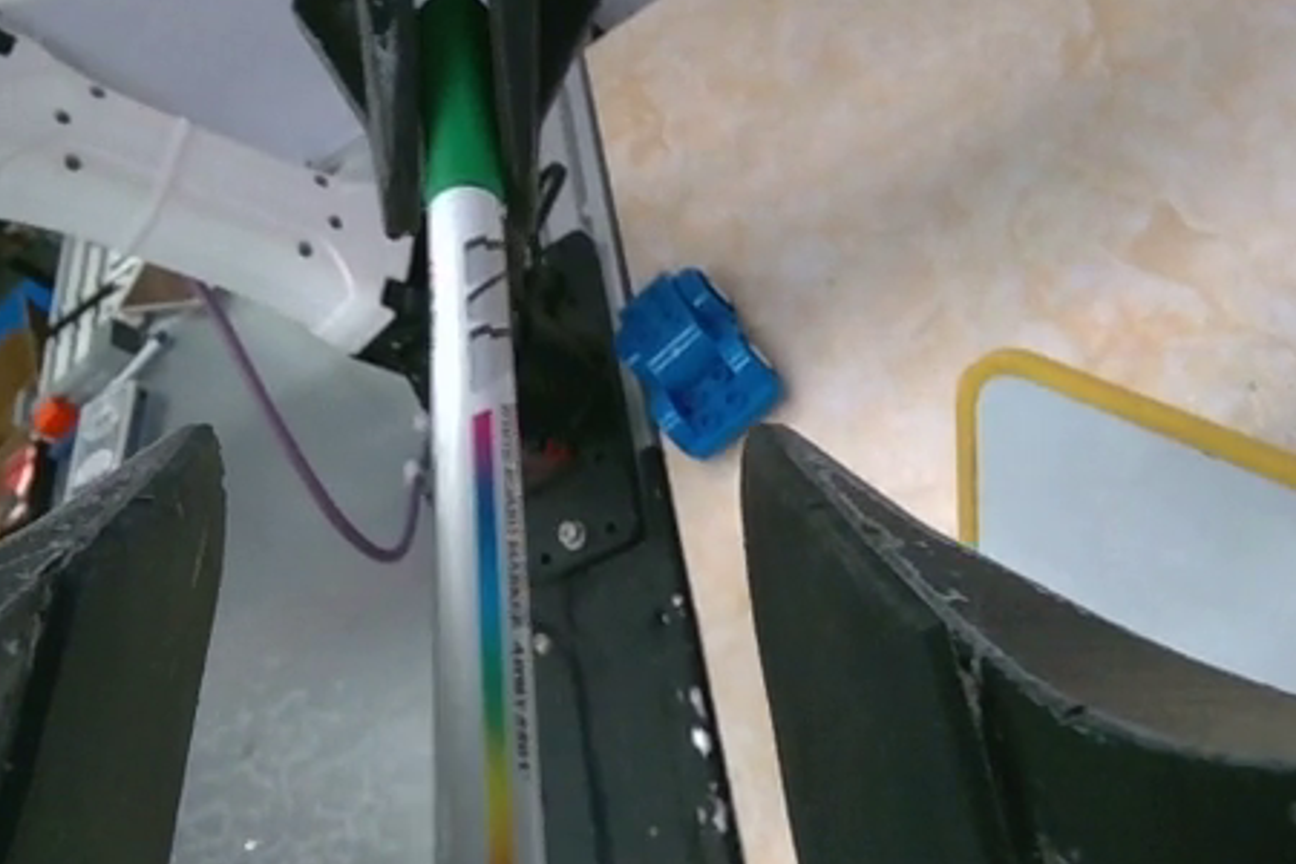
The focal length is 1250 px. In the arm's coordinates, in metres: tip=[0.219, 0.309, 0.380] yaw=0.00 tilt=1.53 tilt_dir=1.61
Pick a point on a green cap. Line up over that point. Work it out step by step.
Green cap: at (462, 122)
Where the gripper would land: (486, 445)
Error right in the image ~ -0.002 m
Error up in the image ~ 0.052 m
Image right, in the arm's axes = (cos(yaw), sin(yaw)) = (cos(0.00), sin(0.00)) = (1.000, 0.000)
Image up, in the arm's axes = (-sin(yaw), cos(yaw)) = (0.000, 1.000)
Move = error right * image right + error up * image up = -0.002 * (1.000, 0.000) + 0.052 * (0.000, 1.000) = (-0.002, 0.052) m
Goal = tip + move = (0.219, 0.309) + (-0.002, 0.052) = (0.217, 0.361) m
Length of the move = sqrt((-0.002)**2 + 0.052**2) = 0.052 m
Lined up before moving (within 0.02 m)? 0.052 >= 0.02, so no
